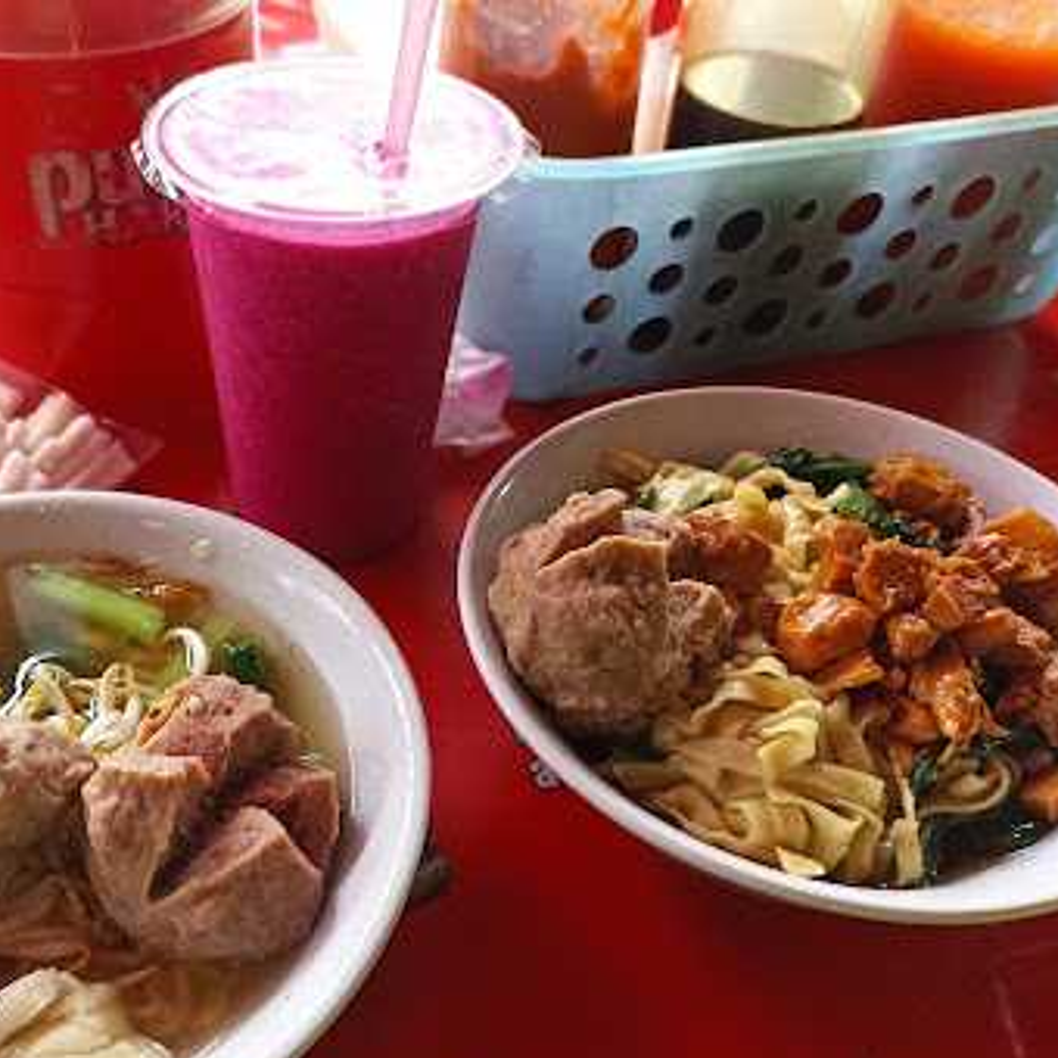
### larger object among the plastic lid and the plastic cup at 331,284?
The plastic cup.

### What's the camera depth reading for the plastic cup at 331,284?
44.9 cm.

